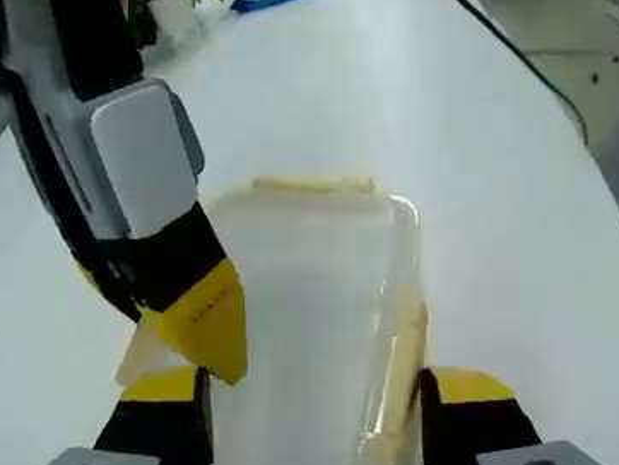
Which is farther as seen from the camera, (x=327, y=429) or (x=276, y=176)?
(x=276, y=176)

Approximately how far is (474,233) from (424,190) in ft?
0.164

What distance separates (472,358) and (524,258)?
2.83 inches

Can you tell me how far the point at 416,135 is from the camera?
0.931ft

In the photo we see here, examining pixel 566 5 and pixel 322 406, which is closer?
pixel 322 406

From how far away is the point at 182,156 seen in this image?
7.6 cm

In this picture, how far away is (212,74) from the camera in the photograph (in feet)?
1.506

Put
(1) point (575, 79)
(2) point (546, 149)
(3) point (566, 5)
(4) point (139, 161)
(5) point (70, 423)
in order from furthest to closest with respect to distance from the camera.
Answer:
(3) point (566, 5) → (1) point (575, 79) → (2) point (546, 149) → (5) point (70, 423) → (4) point (139, 161)

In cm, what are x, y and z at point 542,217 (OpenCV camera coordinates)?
(15.7, -0.7, 20.9)

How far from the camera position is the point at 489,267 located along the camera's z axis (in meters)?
0.201

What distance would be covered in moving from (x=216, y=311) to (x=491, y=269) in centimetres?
17.0

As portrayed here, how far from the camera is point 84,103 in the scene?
6.1cm

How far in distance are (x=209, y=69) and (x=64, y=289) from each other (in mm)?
361

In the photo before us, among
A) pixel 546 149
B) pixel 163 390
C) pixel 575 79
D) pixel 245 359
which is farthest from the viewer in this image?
pixel 575 79

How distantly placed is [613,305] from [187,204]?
0.232 meters

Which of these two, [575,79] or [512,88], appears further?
[575,79]

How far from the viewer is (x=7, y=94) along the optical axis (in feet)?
0.282

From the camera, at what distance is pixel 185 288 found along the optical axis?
89mm

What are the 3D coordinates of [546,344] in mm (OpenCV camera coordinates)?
(130, 65, 164)

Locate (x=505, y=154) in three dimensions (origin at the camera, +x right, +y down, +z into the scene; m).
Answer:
(0.152, -0.058, 0.248)

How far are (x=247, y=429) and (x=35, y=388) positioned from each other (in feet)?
0.666

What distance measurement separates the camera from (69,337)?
0.246 m

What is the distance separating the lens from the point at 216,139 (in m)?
0.352
